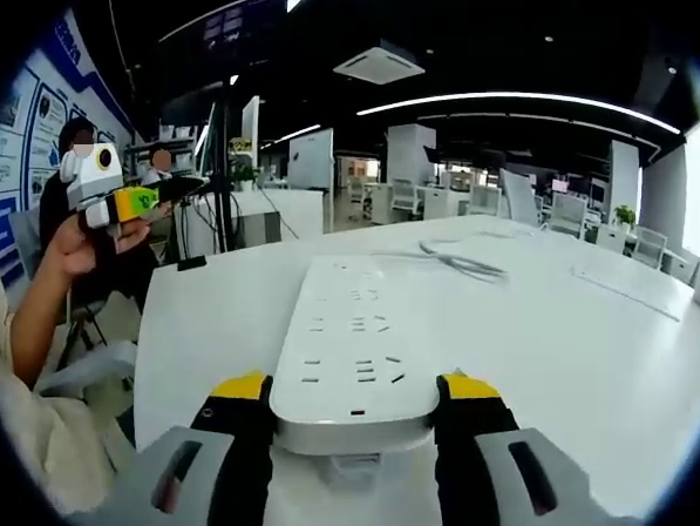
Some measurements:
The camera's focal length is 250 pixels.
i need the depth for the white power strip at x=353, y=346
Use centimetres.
The depth is 11.3 centimetres.
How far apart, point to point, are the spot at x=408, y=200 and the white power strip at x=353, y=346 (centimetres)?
That's roughly 387.5 centimetres.
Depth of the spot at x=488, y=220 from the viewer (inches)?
It's 32.5 inches away.
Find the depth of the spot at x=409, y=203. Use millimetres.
Maybe 3727 millimetres.
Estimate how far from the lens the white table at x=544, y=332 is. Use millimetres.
I'd estimate 174 millimetres.
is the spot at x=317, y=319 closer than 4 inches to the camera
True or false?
false
